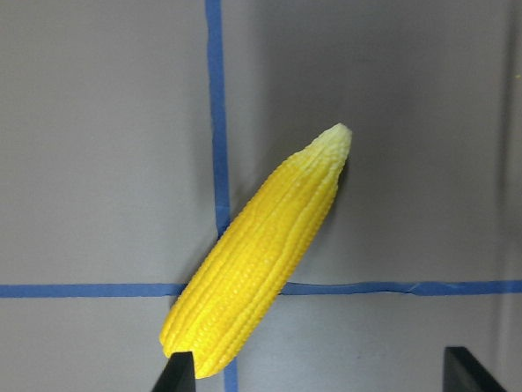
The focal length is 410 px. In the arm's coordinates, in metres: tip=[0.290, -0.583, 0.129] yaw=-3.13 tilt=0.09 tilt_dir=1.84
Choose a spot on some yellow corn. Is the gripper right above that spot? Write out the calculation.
Yellow corn: at (260, 255)
Spot straight below the gripper: (300, 272)
Offset right in the image: about -0.025 m
Offset up in the image: about 0.015 m
Image right, in the arm's axes = (cos(yaw), sin(yaw)) = (cos(-3.13), sin(-3.13)) = (-1.000, -0.012)
Image up, in the arm's axes = (-sin(yaw), cos(yaw)) = (0.012, -1.000)
Move = offset right * image right + offset up * image up = -0.025 * (-1.000, -0.012) + 0.015 * (0.012, -1.000) = (0.025, -0.015) m
New position = tip + move = (0.290, -0.583) + (0.025, -0.015) = (0.315, -0.598) m
Length of the move = sqrt(0.025^2 + (-0.015)^2) = 0.029 m
Lined up (within 0.02 m)? 0.029 >= 0.02, so no
